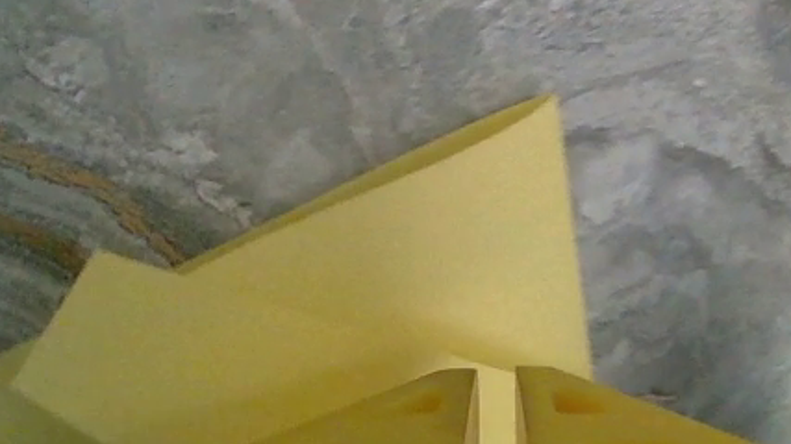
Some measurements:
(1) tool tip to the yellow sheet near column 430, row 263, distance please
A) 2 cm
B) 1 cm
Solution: A) 2 cm
